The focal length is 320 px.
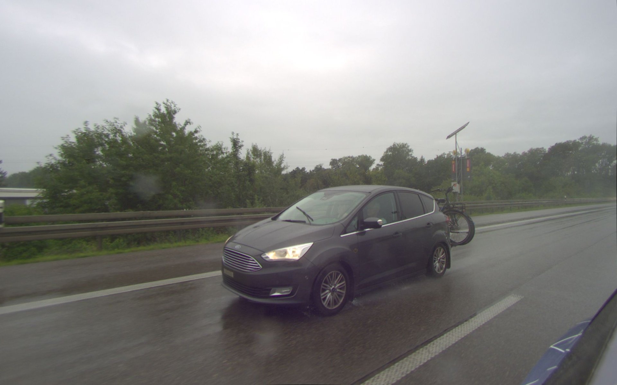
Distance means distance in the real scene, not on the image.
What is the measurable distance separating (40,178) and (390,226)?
16.6m

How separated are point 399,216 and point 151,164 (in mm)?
12044

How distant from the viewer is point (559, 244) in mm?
8657

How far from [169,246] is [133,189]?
31.4 feet

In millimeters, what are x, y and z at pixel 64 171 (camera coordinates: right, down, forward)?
(-10786, -749, 14317)

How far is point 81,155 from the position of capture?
13.9 m

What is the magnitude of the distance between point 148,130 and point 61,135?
464cm

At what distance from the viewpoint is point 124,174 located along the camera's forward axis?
44.8ft

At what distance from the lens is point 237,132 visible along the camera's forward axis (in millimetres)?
20613

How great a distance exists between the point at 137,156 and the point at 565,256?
52.4 ft

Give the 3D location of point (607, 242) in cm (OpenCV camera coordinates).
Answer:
(900, 152, 946)

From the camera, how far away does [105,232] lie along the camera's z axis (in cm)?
785

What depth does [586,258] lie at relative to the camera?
280 inches

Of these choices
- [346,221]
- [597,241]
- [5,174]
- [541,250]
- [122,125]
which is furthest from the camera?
[5,174]

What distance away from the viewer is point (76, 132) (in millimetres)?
15551

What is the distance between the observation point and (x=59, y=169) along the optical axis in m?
14.9

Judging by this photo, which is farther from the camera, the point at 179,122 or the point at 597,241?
the point at 179,122

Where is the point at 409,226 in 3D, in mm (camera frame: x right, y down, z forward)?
(1581, 543, 4794)

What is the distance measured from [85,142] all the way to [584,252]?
17.6 metres

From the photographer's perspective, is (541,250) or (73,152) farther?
(73,152)

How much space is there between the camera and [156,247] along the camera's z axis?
8251 mm

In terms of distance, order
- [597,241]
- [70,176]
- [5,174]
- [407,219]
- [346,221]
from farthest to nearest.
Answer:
[5,174]
[70,176]
[597,241]
[407,219]
[346,221]
